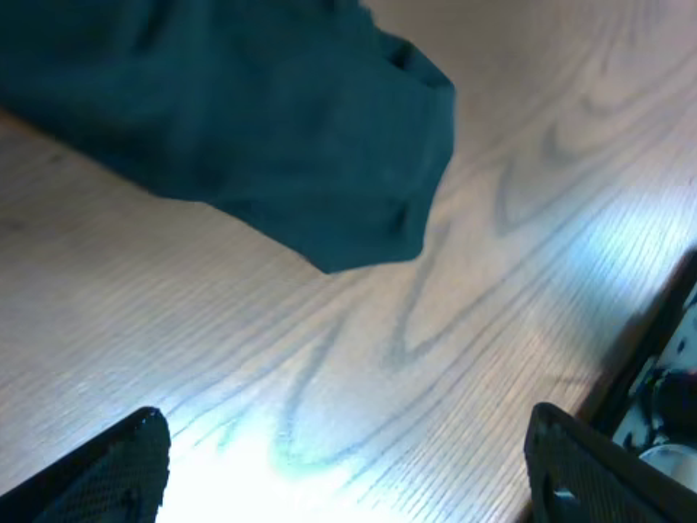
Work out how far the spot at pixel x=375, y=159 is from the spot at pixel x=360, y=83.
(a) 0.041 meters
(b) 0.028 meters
a
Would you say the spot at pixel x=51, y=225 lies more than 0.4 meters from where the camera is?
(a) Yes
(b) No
b
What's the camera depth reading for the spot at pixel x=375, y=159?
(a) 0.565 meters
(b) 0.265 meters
b
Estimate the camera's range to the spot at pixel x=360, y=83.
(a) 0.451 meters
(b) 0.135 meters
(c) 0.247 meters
c
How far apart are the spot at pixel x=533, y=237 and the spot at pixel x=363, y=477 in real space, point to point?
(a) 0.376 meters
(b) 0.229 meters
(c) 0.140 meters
b
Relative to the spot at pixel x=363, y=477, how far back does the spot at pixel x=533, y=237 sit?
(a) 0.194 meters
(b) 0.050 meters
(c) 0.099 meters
c
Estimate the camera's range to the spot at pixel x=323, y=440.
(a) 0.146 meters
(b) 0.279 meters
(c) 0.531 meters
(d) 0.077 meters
b
